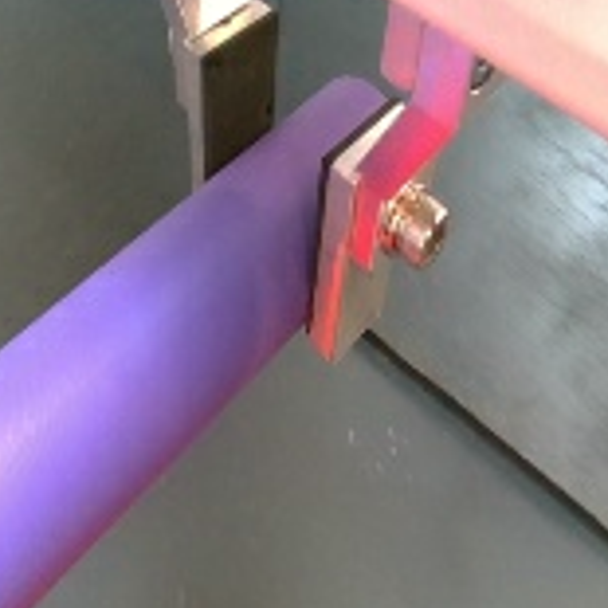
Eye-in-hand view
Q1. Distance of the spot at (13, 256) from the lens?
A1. That's 12.2 inches.

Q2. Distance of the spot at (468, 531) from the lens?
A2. That's 13.5 inches.

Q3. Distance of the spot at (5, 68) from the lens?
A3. That's 12.3 inches.

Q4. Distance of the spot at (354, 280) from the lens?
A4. That's 5.7 inches.

